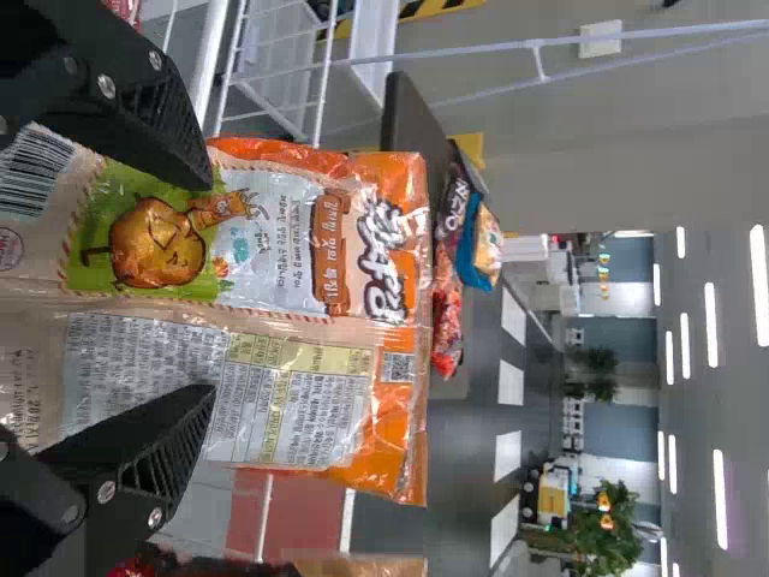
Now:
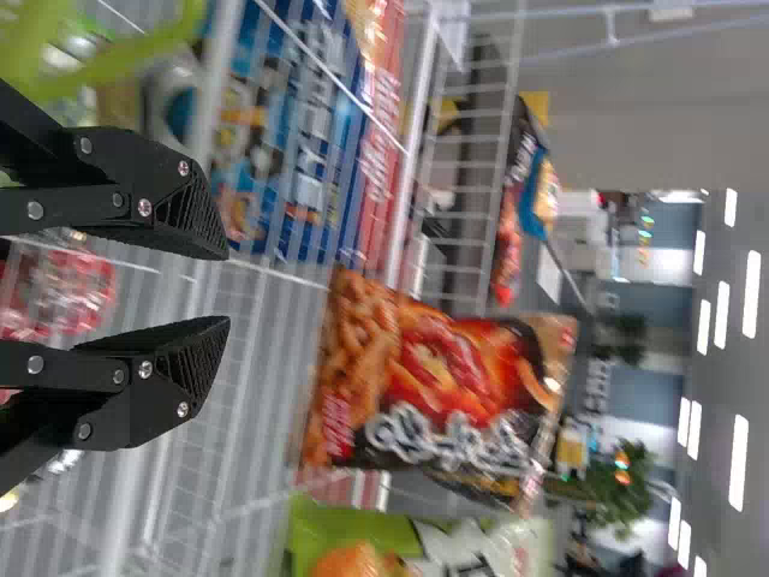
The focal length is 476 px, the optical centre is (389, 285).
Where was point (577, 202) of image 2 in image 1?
[529, 247]
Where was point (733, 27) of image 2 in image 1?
[663, 60]
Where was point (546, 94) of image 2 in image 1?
[479, 134]
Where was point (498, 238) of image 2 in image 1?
[434, 299]
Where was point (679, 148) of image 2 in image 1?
[624, 186]
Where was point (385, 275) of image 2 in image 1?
hidden
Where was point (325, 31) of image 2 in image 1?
out of view
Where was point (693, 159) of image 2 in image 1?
[641, 196]
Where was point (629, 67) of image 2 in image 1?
[562, 105]
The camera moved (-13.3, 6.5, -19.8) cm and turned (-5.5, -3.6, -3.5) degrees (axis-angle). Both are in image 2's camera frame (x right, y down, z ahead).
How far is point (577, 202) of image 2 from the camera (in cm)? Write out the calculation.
Match in image 1: (529, 247)
Lens distortion: small
Without the rotation = (529, 247) rotated by (5.5, 3.6, 3.5) degrees = (568, 209)
Parallax in x = 568 − 577 = -9 px, too small to triangulate
Depth ≈ 253.5 cm
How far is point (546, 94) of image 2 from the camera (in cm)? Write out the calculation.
Match in image 1: (479, 134)
Lens distortion: small
Without the rotation = (479, 134) rotated by (5.5, 3.6, 3.5) degrees = (525, 86)
Parallax in x = 525 − 546 = -21 px
Pixels from centre = 525 − 389 = 136 px
Depth = (focal length × move right − pixels from centre × move ahead) / parallax = (476 × (-13.3) − 136 × (-19.8)) / (-21) = (-6330.8 − (-2692.8)) / (-21) = -3638 / (-21) = 173.2 cm
